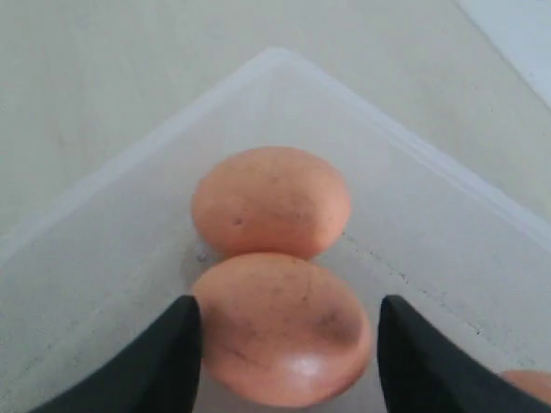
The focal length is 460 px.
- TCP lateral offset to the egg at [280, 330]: left 4mm
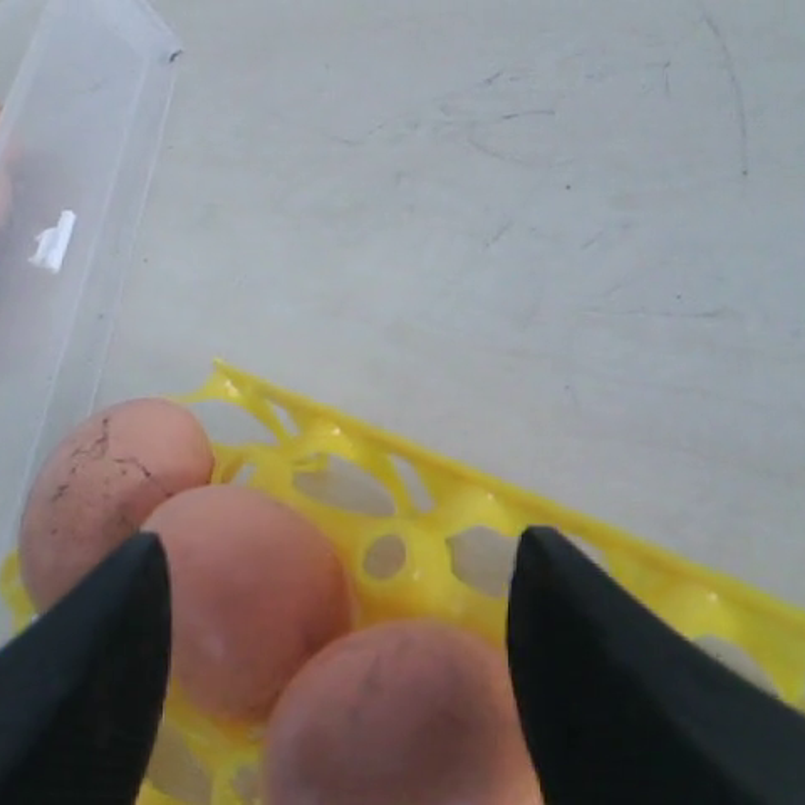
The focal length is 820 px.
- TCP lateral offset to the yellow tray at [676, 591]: right 71mm
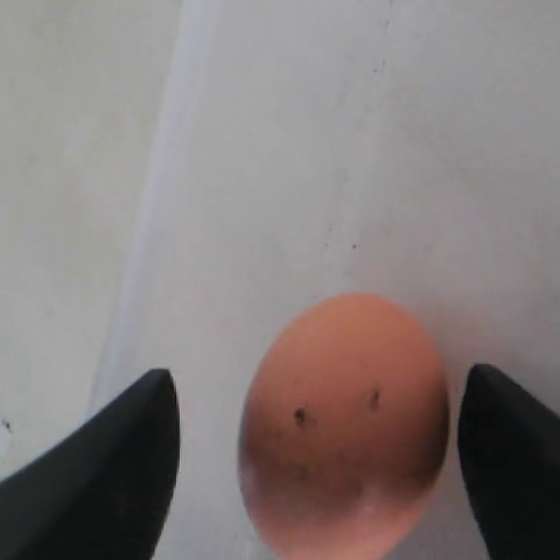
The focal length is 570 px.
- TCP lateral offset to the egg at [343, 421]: right 4mm
